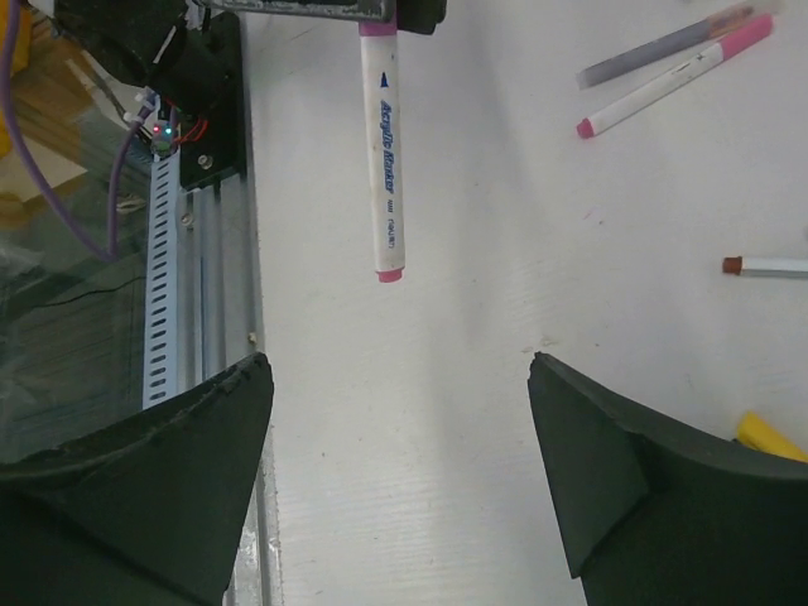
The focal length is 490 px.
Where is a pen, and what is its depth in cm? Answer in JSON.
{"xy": [380, 37], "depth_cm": 15.6}
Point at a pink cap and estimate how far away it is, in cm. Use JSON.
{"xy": [750, 34], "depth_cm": 29.4}
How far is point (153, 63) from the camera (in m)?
0.393
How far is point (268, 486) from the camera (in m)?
0.340
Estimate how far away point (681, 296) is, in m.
0.276
